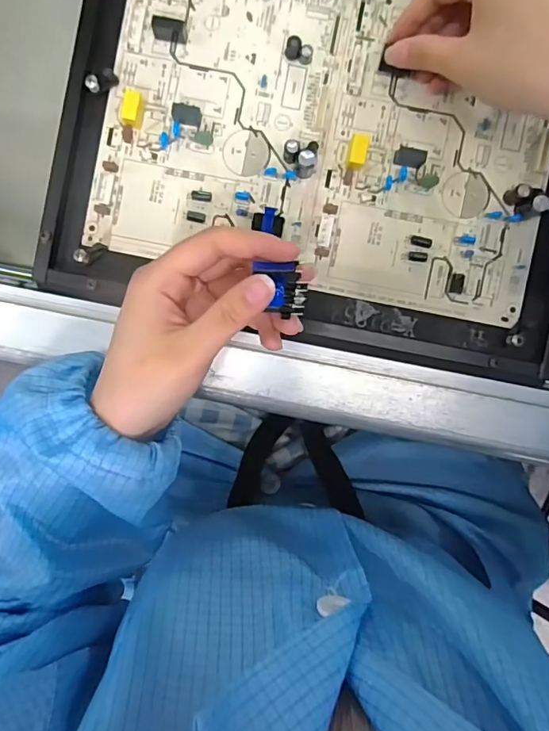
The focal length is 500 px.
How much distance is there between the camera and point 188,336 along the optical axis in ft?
0.760

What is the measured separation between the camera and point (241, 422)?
516 mm

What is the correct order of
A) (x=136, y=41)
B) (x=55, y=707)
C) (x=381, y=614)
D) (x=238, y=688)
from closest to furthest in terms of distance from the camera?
(x=238, y=688) → (x=55, y=707) → (x=381, y=614) → (x=136, y=41)

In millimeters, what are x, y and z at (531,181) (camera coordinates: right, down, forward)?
(165, -120, 325)

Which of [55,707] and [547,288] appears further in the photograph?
[547,288]

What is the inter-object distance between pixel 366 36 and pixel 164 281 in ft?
0.723

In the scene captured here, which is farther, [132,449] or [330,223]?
[330,223]

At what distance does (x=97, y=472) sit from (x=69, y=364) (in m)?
0.068

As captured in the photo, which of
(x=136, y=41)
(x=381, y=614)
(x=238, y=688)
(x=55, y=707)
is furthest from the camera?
(x=136, y=41)

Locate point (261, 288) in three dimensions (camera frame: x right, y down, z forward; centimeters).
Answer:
(-0.6, -3.5, 21.8)

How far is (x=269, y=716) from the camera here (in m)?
0.188

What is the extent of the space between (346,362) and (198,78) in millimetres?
209

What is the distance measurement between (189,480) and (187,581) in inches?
9.18

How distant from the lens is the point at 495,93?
0.265 metres

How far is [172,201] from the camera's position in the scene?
31.9cm

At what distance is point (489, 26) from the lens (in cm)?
25.1

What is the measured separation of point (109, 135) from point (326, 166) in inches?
5.64

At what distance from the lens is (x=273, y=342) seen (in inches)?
10.02

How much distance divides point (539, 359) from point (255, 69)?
262 millimetres

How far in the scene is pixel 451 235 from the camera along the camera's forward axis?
327 millimetres

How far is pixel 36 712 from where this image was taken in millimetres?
211

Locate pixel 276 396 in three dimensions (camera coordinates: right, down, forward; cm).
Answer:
(0.1, 1.9, 32.1)

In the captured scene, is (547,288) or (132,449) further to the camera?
(547,288)
